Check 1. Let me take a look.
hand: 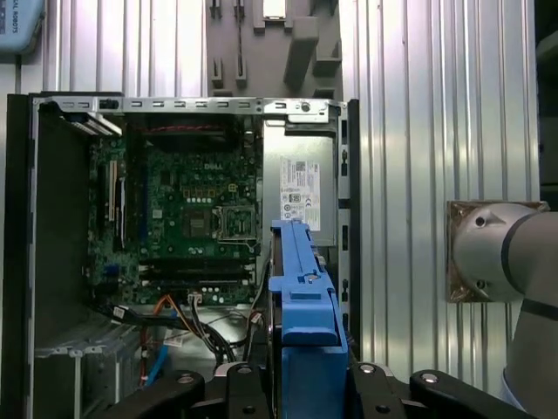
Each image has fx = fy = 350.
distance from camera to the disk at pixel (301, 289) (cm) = 13.0
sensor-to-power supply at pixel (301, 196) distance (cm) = 37.2
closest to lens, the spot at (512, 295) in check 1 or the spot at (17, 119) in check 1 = spot at (17, 119) in check 1
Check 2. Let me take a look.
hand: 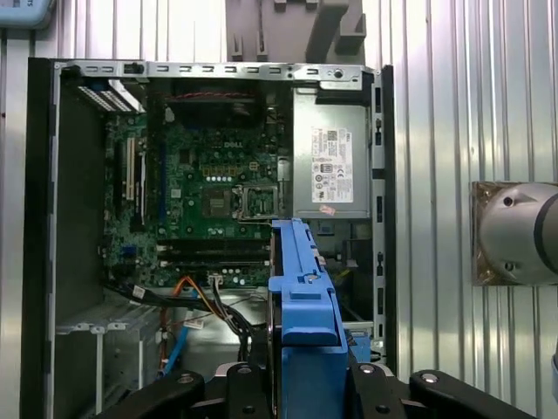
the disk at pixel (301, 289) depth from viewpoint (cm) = 12.5
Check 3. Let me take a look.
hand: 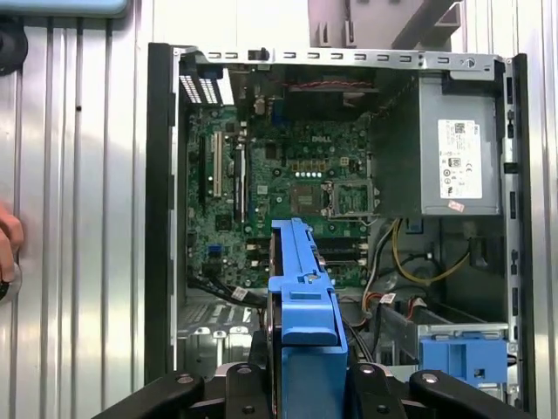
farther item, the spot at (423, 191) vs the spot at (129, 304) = spot at (129, 304)
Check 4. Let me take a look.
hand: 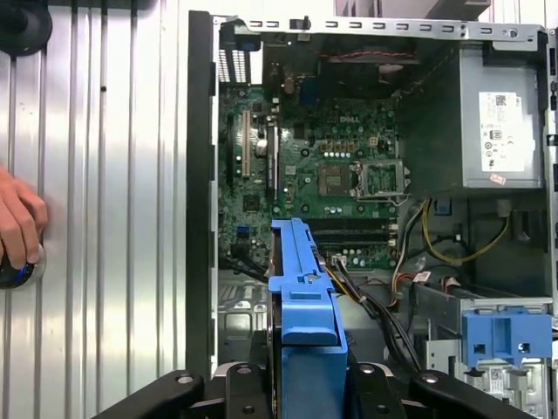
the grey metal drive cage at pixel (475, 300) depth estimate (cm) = 31.7
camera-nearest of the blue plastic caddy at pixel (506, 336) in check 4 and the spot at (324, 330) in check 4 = spot at (324, 330) in check 4
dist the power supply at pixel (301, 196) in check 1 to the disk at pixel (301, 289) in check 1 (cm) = 24.7
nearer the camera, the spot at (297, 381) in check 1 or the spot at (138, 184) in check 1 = spot at (297, 381) in check 1
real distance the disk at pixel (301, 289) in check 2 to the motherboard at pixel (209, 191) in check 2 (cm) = 38.4
